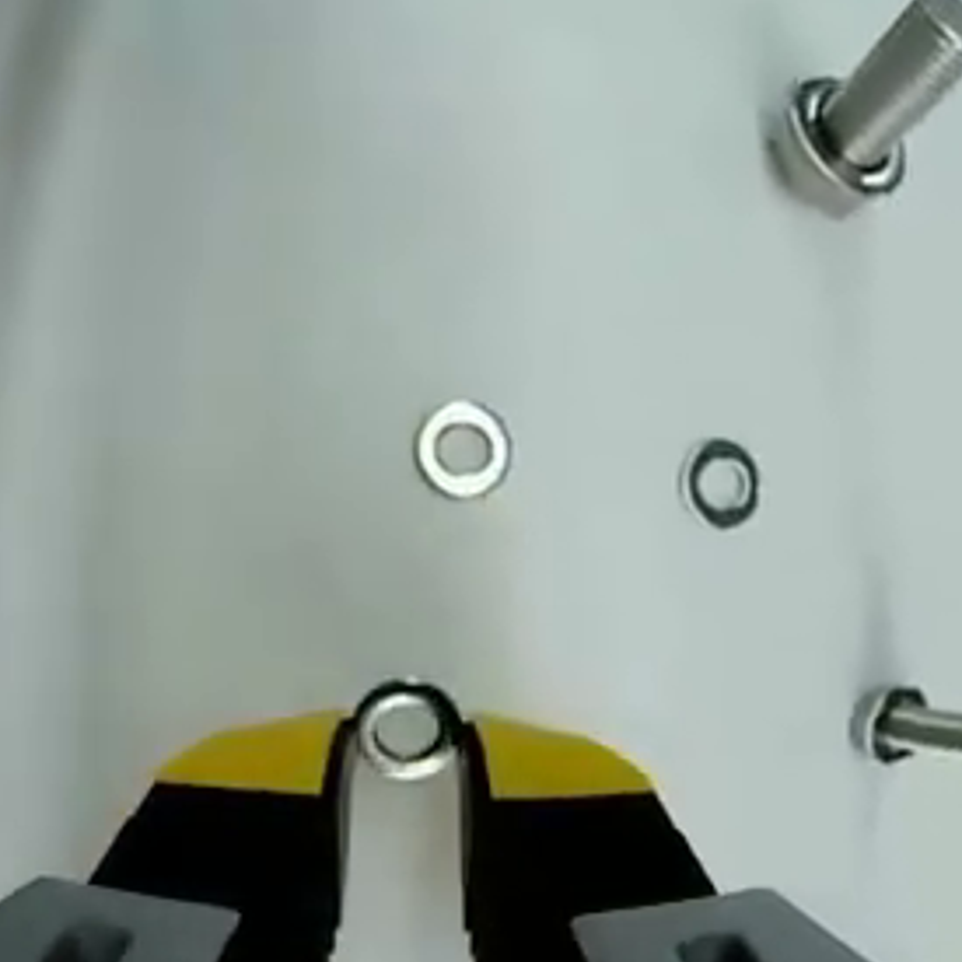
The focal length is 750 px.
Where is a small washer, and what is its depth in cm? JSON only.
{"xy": [463, 484], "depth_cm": 14.6}
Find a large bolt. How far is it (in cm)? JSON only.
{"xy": [834, 138], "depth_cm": 14.6}
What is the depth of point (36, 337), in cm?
15.5
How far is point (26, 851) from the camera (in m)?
0.13
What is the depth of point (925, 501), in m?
0.14
